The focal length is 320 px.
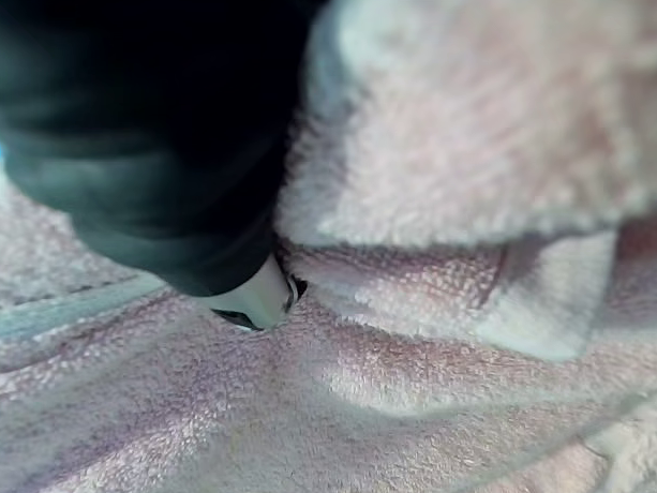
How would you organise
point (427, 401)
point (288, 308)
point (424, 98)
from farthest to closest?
point (427, 401)
point (288, 308)
point (424, 98)

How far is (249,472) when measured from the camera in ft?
0.36

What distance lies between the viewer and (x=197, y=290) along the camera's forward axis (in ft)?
0.25

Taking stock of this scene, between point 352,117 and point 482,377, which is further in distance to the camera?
point 482,377

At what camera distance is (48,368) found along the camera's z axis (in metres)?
0.09

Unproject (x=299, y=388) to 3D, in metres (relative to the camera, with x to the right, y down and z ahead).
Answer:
(-0.010, 0.049, 0.110)

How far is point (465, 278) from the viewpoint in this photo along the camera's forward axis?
0.09m

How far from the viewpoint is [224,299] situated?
0.265ft

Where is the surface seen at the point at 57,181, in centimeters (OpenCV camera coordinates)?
(-4.6, -1.1, 5.4)

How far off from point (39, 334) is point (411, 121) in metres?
0.11

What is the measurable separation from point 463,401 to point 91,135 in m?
0.12

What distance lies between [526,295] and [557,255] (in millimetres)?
13

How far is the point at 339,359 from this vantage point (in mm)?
107

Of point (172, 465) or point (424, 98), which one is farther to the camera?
point (172, 465)

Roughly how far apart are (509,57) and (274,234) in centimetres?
5.8

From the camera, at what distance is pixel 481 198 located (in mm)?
69

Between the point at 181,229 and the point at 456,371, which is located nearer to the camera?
the point at 181,229

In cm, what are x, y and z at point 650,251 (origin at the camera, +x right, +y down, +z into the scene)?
(10.3, 0.2, 10.5)

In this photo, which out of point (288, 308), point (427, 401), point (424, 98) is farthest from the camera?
point (427, 401)

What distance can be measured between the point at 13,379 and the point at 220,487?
0.07 meters

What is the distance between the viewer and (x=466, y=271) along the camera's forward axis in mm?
88

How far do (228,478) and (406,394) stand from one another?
6.8 cm

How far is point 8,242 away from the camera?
8.3cm
